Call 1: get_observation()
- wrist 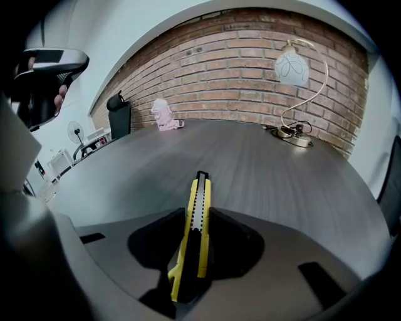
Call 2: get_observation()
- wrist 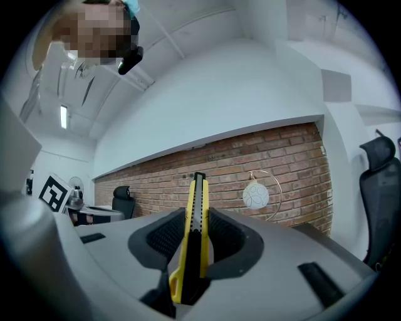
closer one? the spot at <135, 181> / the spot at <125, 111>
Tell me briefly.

The spot at <135, 181>.

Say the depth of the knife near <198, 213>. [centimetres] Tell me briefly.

About 10.7 centimeters.

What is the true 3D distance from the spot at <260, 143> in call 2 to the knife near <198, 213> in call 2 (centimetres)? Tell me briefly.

About 66.8 centimeters apart.

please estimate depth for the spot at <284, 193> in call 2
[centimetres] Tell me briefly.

Estimated at 46.1 centimeters.

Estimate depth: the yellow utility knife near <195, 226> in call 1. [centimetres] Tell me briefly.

Somewhere near 9.8 centimeters.

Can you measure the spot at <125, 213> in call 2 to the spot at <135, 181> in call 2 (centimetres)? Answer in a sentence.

The distance is about 41.5 centimeters.

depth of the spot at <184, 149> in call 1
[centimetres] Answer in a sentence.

It's 26.4 centimeters away.

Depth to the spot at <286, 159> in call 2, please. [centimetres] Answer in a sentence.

It's about 49.0 centimeters away.

